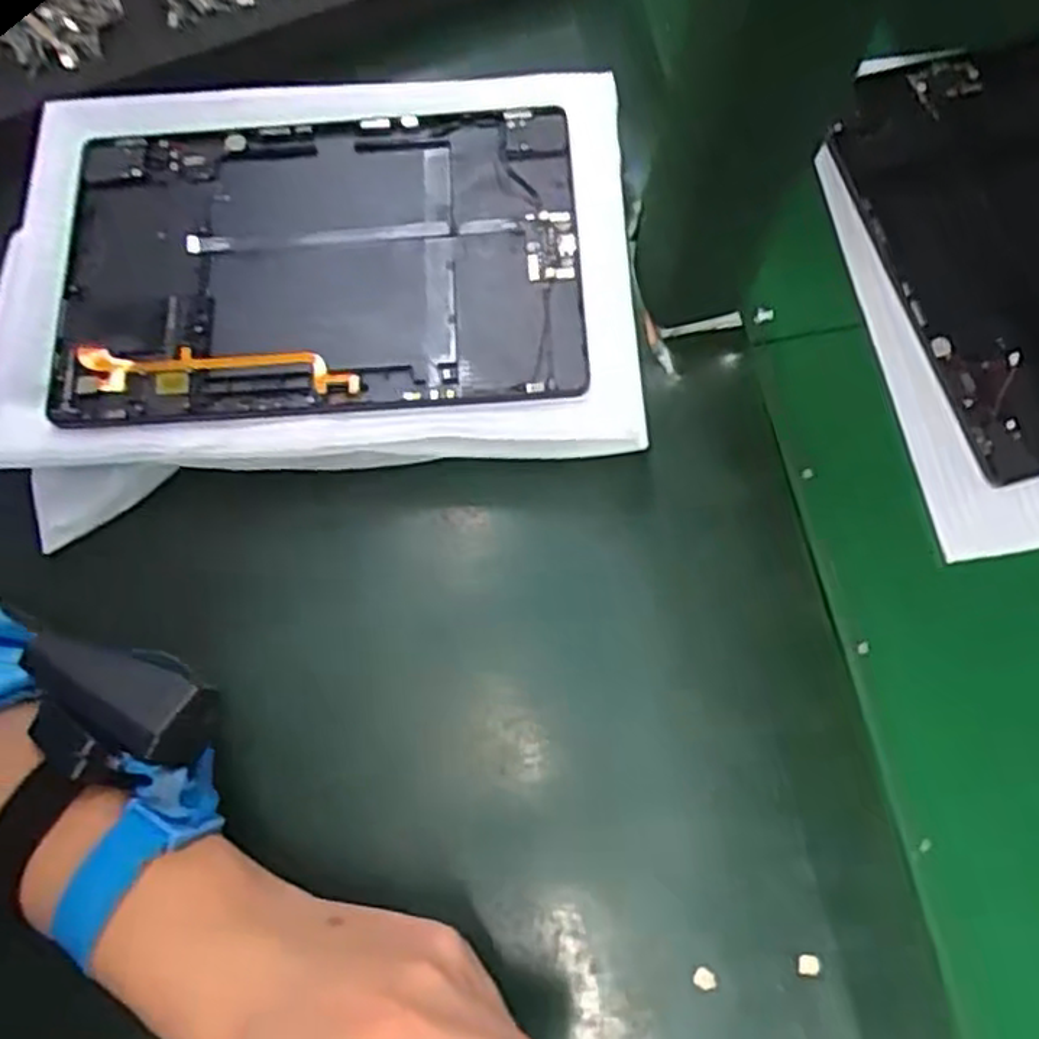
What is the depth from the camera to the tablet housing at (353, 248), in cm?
44.7
